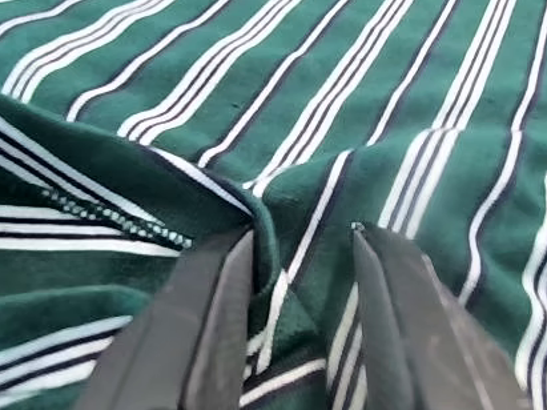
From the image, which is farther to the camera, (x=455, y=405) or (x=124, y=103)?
(x=124, y=103)

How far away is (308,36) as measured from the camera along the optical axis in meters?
0.162

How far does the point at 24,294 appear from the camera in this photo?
0.095 metres

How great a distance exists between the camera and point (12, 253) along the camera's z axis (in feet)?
0.335

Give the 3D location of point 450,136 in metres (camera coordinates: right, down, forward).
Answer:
(0.050, -0.019, 0.110)

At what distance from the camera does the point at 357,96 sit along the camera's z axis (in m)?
0.135

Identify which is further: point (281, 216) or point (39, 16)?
point (39, 16)

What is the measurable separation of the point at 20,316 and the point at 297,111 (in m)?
0.093

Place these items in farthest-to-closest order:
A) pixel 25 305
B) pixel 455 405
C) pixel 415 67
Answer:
pixel 415 67 → pixel 25 305 → pixel 455 405

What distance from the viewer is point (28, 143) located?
96 millimetres

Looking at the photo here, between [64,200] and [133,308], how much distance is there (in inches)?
1.31

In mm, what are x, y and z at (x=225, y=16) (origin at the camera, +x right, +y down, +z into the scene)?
(-20, -80, 170)

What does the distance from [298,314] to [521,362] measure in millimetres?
50

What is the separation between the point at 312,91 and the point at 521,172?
0.069m

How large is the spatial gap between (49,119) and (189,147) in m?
0.036

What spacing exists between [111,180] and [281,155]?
4.8cm

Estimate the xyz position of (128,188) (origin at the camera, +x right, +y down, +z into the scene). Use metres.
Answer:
(-0.036, -0.004, 0.102)

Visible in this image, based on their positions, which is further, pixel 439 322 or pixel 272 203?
pixel 272 203

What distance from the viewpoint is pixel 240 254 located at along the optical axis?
0.082 metres

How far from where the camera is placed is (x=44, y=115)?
9.5cm

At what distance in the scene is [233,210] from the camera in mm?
100

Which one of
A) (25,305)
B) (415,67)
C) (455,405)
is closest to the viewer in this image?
(455,405)

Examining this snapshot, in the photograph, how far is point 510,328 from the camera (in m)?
0.090
